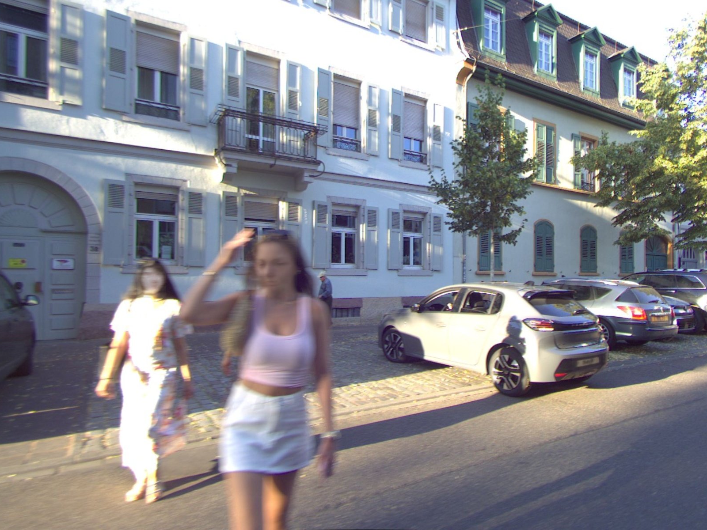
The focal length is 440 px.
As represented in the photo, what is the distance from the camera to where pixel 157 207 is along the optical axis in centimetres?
1247

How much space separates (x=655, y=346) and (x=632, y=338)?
34.9 inches

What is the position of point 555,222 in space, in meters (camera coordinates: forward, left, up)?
(18.53, -8.71, 1.75)

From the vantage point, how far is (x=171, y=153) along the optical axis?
35.8 ft

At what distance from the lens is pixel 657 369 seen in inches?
280

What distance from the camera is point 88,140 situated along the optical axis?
10.1 meters

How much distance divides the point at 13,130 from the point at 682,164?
20206mm

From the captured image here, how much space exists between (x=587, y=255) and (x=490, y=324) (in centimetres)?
1624

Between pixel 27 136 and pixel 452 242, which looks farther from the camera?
pixel 452 242

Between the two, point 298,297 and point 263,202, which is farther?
point 263,202

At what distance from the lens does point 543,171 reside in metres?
18.1

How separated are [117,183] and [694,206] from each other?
19657 millimetres

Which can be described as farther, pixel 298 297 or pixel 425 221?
pixel 425 221

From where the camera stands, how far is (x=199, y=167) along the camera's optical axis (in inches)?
444

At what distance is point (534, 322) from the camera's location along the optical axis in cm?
558

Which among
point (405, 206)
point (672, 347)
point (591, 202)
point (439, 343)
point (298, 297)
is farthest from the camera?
point (591, 202)

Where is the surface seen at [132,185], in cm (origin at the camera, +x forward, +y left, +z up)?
(1070, 533, 185)

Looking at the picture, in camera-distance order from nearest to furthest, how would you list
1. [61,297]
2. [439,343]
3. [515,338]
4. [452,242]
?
[515,338]
[439,343]
[61,297]
[452,242]

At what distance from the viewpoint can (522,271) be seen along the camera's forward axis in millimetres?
17456

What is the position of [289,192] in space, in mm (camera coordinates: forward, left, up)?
(12494, 1826, 1973)

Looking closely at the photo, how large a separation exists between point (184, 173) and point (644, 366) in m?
10.7

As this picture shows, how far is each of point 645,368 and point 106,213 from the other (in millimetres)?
11438

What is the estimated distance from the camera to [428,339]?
6.96 m
